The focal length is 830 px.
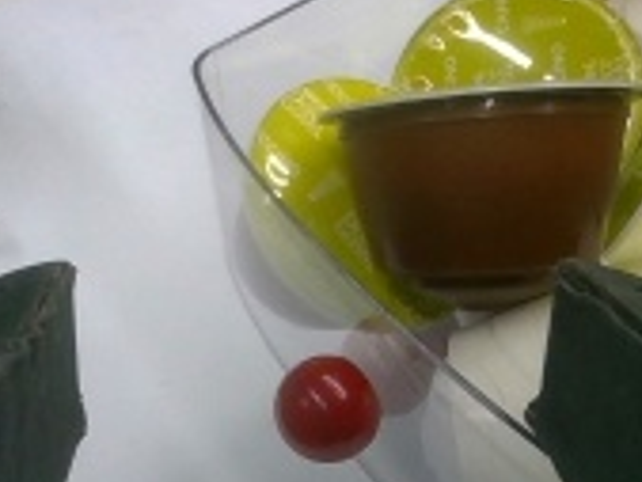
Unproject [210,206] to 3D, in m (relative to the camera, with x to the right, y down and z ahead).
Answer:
(-0.046, -0.014, 0.341)

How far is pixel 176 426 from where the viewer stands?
10.42 inches

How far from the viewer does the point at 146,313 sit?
298mm

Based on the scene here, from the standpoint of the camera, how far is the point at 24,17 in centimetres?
42.7

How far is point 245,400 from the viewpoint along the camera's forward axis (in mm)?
276

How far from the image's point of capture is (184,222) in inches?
13.12

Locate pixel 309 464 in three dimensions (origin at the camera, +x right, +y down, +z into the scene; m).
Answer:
(-0.004, 0.071, 0.262)

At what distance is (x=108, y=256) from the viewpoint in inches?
12.39

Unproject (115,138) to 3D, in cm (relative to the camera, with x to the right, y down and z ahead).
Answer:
(-9.3, -4.6, 36.6)

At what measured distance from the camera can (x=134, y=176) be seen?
1.147 ft

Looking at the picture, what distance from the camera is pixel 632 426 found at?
0.278 ft

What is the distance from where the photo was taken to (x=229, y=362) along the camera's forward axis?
0.287m
